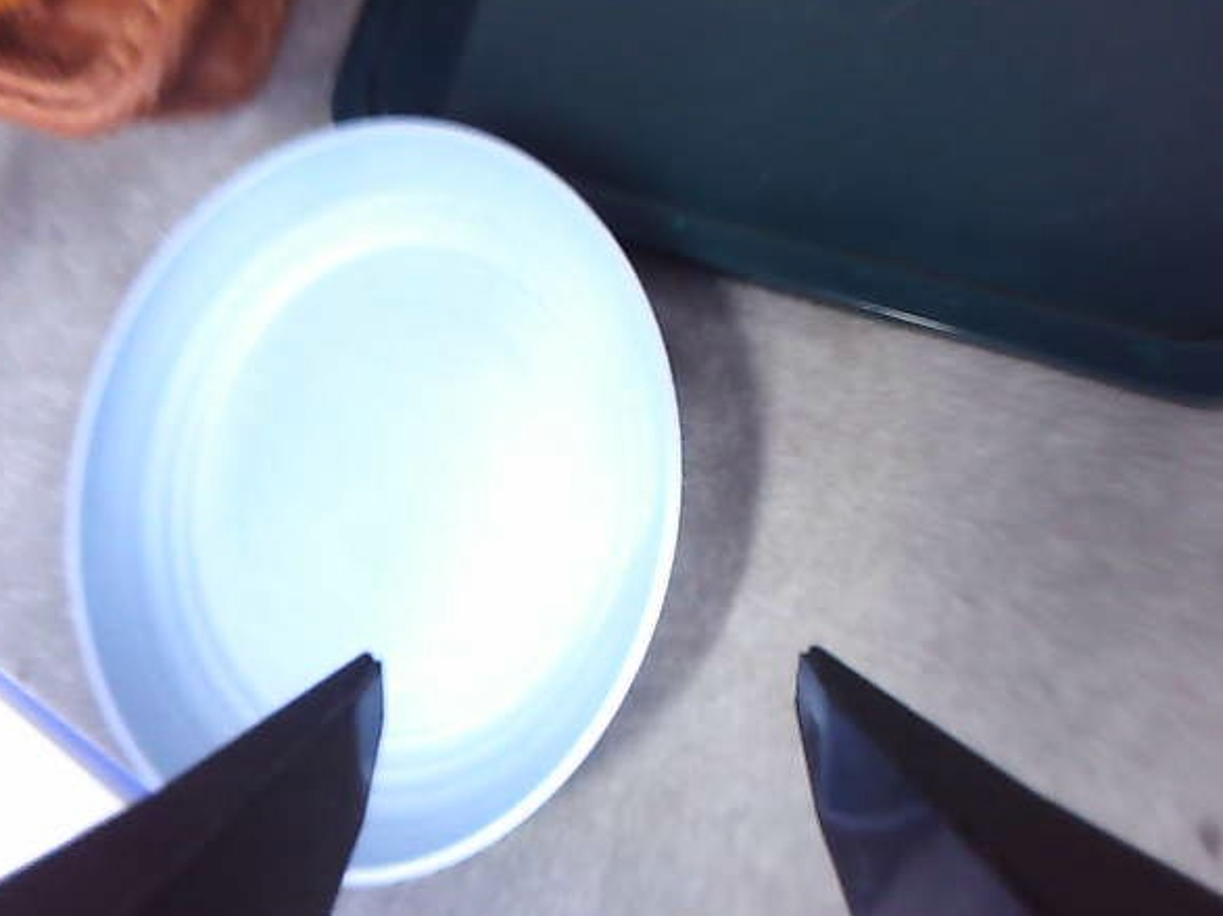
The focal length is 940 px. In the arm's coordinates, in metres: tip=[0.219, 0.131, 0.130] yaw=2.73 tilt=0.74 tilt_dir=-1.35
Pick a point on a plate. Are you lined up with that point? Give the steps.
Plate: pixel (387, 480)
Going straight down, the gripper lands at: (810, 669)
Offset right in the image ~ -0.119 m
Offset up in the image ~ 0.051 m
Image right, in the arm's axes = (cos(yaw), sin(yaw)) = (cos(2.73), sin(2.73)) = (-0.916, 0.400)
Image up, in the arm's axes = (-sin(yaw), cos(yaw)) = (-0.400, -0.916)
Move = offset right * image right + offset up * image up = -0.119 * (-0.916, 0.400) + 0.051 * (-0.400, -0.916) = (0.089, -0.094) m
Target = tip + move = (0.219, 0.131) + (0.089, -0.094) = (0.308, 0.037) m
Distance to move = sqrt(0.089**2 + (-0.094)**2) = 0.129 m
Lined up (within 0.02 m)? 0.129 >= 0.02, so no
